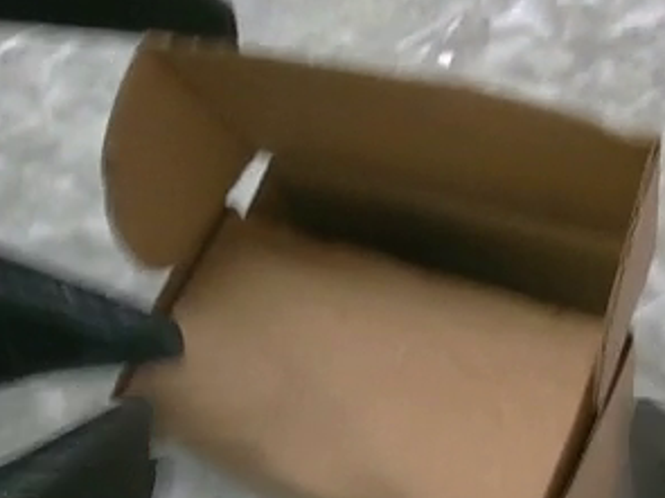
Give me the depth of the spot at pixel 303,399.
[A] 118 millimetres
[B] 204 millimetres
[B]
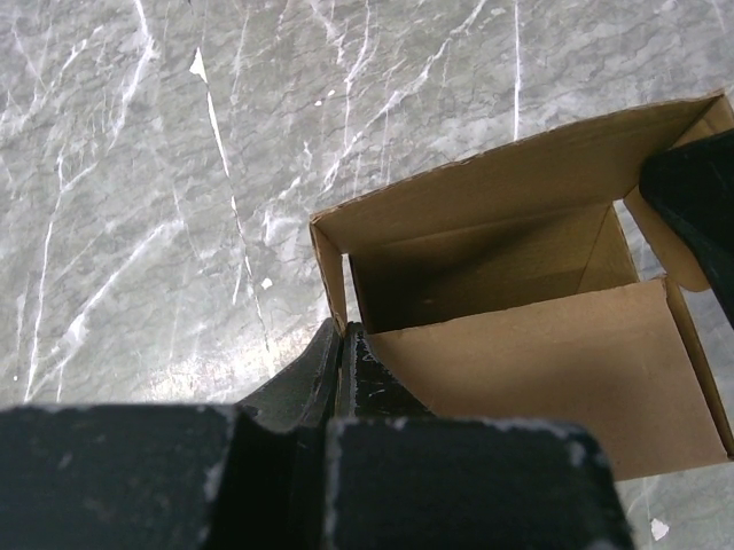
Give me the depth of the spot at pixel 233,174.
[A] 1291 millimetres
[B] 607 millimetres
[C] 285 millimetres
[C]
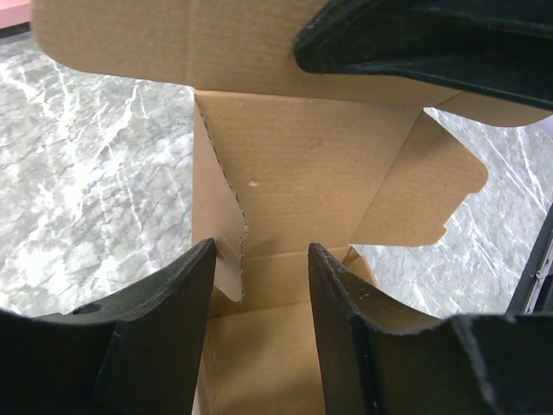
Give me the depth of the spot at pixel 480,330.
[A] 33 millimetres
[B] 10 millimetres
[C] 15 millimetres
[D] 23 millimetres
[A]
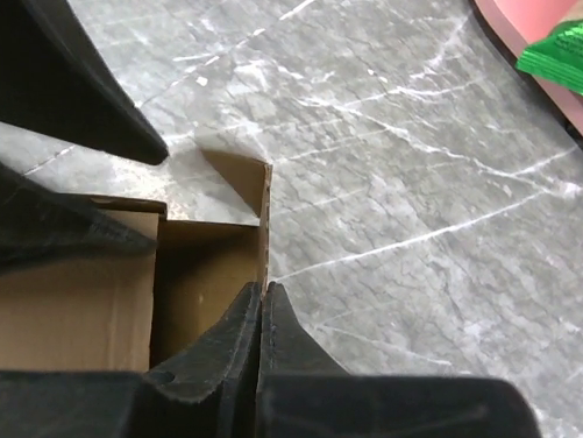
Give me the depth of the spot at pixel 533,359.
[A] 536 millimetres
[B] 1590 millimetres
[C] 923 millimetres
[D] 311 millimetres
[D]
